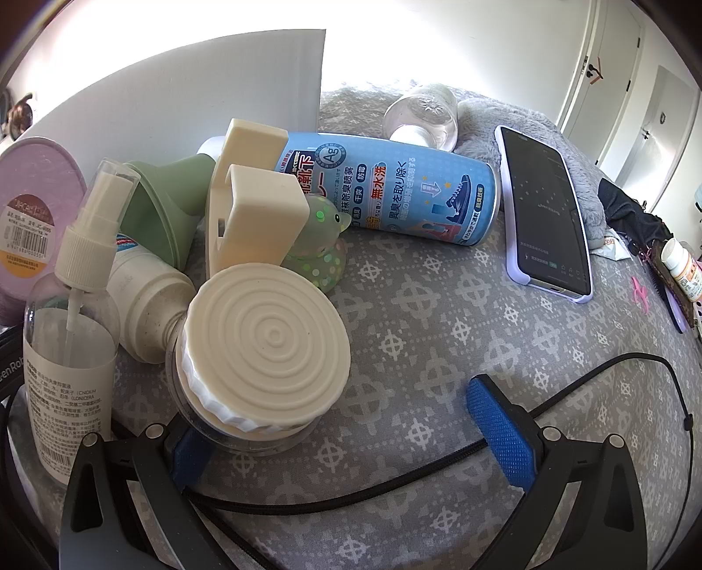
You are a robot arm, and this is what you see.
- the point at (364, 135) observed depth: 25 cm.
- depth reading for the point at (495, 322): 13 cm.
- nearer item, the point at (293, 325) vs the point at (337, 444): The point at (293, 325).
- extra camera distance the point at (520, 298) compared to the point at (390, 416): 4 cm.
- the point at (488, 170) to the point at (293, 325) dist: 13 cm.
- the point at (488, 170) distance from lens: 13 cm.
